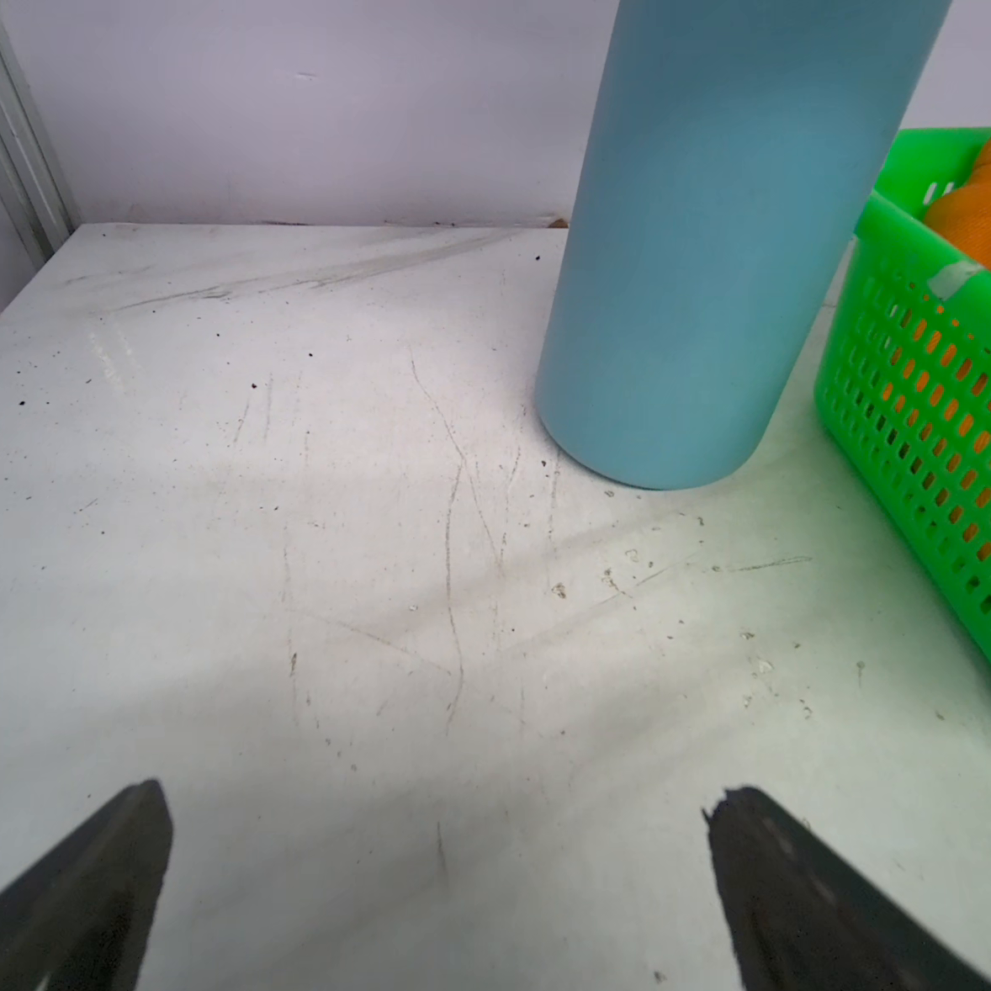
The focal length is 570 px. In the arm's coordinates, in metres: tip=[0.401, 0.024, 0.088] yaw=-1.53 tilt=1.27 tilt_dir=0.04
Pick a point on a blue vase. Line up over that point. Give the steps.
Blue vase: pixel (702, 262)
Spot straight below the gripper: (453, 918)
Gap right in the image: about 0.075 m
Gap up in the image: about 0.134 m
Image right, in the arm's axes = (cos(yaw), sin(yaw)) = (cos(-1.53), sin(-1.53)) = (0.041, -0.999)
Image up, in the arm's axes = (-sin(yaw), cos(yaw)) = (0.999, 0.041)
Move = gap right * image right + gap up * image up = 0.075 * (0.041, -0.999) + 0.134 * (0.999, 0.041) = (0.137, -0.069) m
Goal = tip + move = (0.401, 0.024) + (0.137, -0.069) = (0.538, -0.045) m
Length of the move = sqrt(0.137^2 + (-0.069)^2) = 0.153 m
Lined up to begin with (within 0.02 m)? 0.153 >= 0.02, so no
